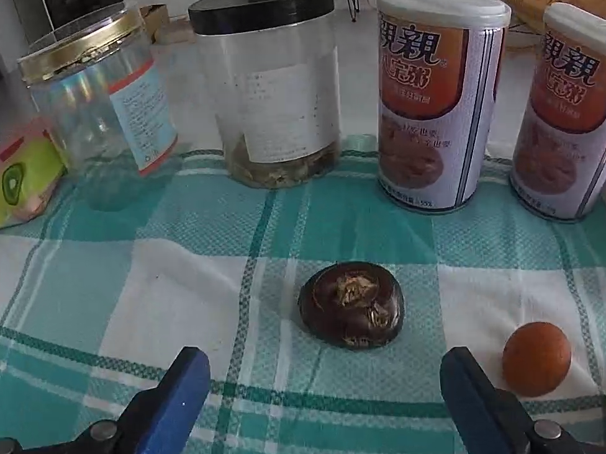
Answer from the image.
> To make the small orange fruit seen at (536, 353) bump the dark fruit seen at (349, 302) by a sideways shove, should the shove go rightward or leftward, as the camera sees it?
leftward
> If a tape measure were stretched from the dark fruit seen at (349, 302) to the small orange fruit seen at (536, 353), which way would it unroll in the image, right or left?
right
